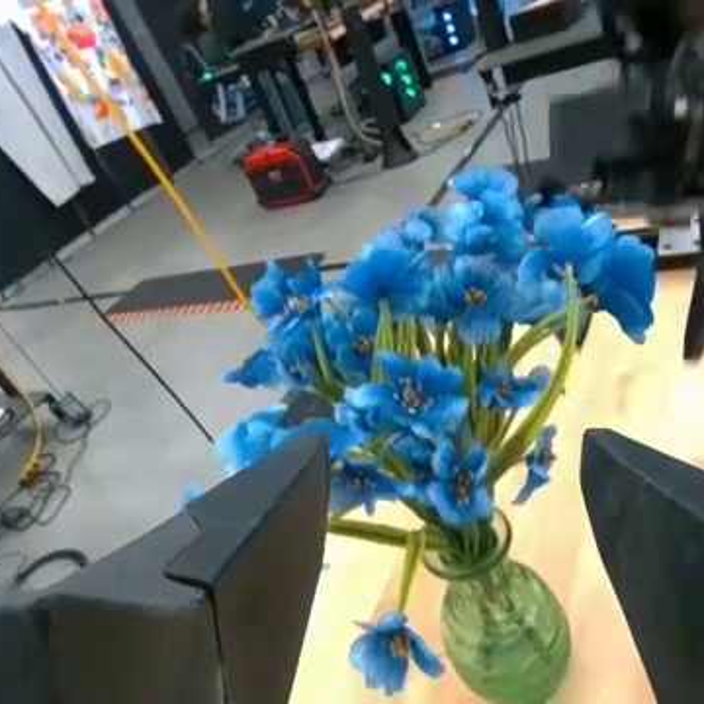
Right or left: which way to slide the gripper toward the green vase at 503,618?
Right.
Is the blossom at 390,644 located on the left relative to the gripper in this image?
Yep.
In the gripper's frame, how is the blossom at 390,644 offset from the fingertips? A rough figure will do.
1 cm to the left, 9 cm down and 5 cm forward.
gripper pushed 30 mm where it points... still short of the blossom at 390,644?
Yep.
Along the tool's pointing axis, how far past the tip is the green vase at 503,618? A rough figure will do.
18 cm.
